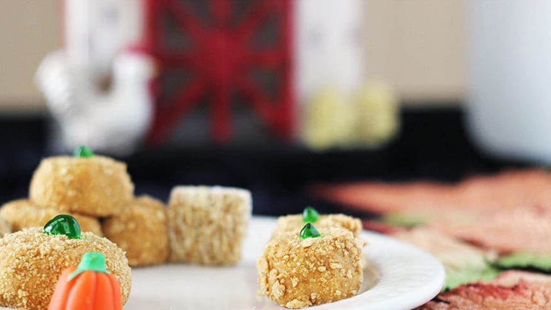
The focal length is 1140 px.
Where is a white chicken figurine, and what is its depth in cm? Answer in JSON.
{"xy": [98, 103], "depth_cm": 78.2}
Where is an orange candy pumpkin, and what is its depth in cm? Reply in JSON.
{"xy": [87, 289], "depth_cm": 30.0}
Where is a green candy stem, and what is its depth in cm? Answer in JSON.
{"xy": [91, 264], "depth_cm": 30.4}
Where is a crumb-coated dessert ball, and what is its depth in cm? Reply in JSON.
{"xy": [42, 267], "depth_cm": 31.7}
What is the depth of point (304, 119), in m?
0.856
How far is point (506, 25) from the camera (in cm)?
81.6
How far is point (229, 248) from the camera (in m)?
0.411
